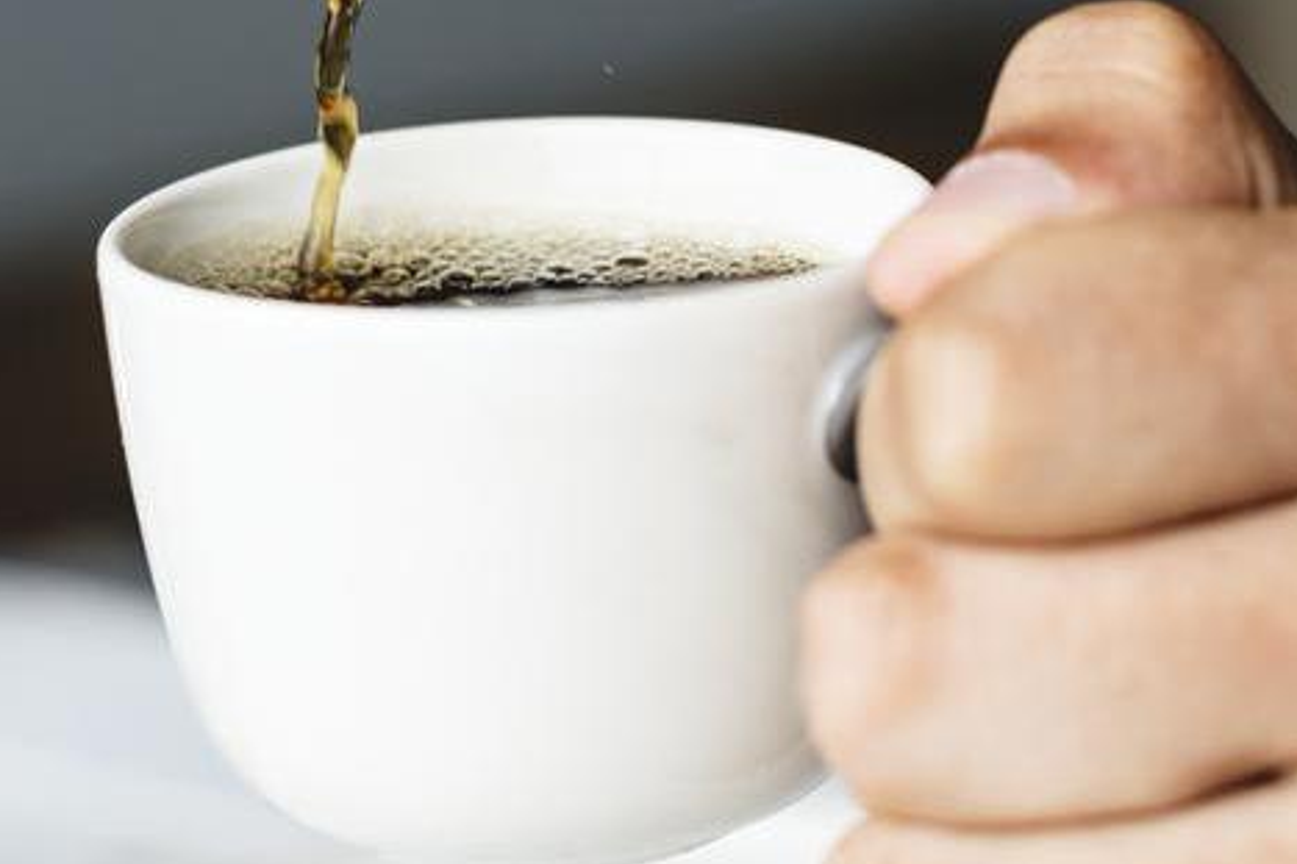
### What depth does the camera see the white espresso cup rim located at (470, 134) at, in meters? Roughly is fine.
0.51 meters.

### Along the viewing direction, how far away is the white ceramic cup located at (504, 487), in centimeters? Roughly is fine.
45 centimeters.

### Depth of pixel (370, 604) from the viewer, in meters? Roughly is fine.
0.46 meters.

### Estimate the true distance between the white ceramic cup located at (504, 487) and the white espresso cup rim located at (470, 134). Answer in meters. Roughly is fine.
0.07 meters.

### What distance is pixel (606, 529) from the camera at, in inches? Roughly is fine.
18 inches.

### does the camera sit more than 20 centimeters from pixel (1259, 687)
Yes.

